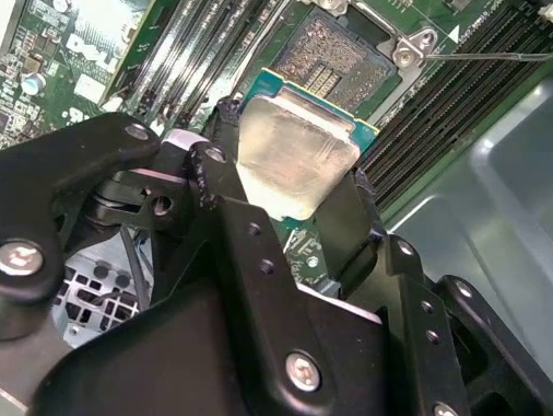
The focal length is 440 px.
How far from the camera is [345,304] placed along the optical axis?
0.309ft

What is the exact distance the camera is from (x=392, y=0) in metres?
0.19

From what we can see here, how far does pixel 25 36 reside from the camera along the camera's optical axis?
0.20 m

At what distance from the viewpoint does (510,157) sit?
0.720ft

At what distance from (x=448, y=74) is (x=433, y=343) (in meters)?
0.17

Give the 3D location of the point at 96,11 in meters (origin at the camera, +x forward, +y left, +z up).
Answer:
(0.191, 0.083, 0.090)

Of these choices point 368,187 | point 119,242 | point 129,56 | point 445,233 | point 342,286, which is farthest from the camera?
point 119,242

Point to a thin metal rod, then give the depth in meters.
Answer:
(501, 56), 0.203 meters

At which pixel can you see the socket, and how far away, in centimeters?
(342, 49), 20.3 centimeters

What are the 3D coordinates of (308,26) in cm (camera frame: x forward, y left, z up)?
(19.6, -1.5, 8.3)

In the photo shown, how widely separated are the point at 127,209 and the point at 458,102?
0.18 meters

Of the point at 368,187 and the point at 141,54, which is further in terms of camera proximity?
the point at 141,54

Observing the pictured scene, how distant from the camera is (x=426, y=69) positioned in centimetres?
21.1

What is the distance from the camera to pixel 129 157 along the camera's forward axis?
0.10 m

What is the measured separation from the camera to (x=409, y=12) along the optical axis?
19.5 centimetres

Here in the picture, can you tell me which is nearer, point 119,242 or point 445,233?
point 445,233

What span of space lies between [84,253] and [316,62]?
8.24 inches

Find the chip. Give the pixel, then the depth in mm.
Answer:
[293,159], 147 mm

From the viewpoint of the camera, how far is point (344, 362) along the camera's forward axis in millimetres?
78

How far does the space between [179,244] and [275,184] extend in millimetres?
55
